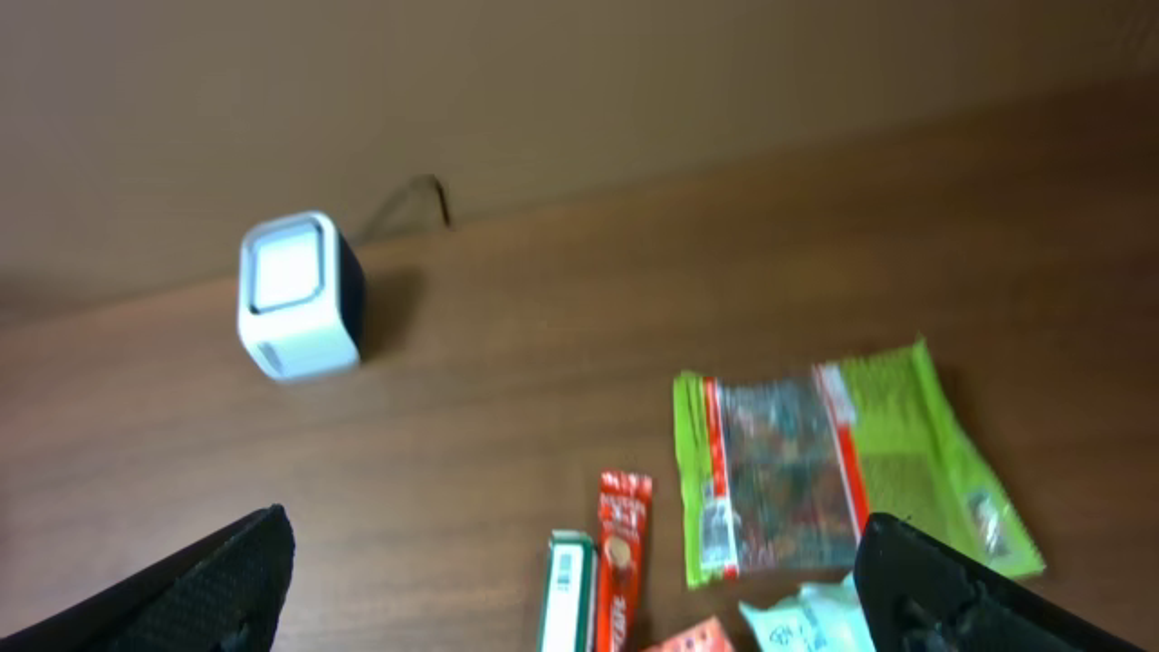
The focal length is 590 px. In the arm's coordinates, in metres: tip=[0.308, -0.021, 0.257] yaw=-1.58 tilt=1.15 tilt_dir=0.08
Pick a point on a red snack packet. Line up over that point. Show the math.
Red snack packet: at (625, 488)
Going straight down, the gripper lands: below the picture
Gap right in the picture ≈ -0.019 m
Gap up in the picture ≈ 0.131 m
Picture right, in the arm's axes = (cos(yaw), sin(yaw)) = (cos(-1.58), sin(-1.58)) = (-0.009, -1.000)
Picture up, in the arm's axes = (-sin(yaw), cos(yaw)) = (1.000, -0.009)
Move = gap right × picture right + gap up × picture up = -0.019 × (-0.009, -1.000) + 0.131 × (1.000, -0.009) = (0.131, 0.018) m
New position = tip + move = (0.308, -0.021) + (0.131, 0.018) = (0.439, -0.003) m
Length of the move = √(0.131² + 0.018²) = 0.132 m
Lined up before moving (within 0.02 m)? 0.132 ≥ 0.02, so no
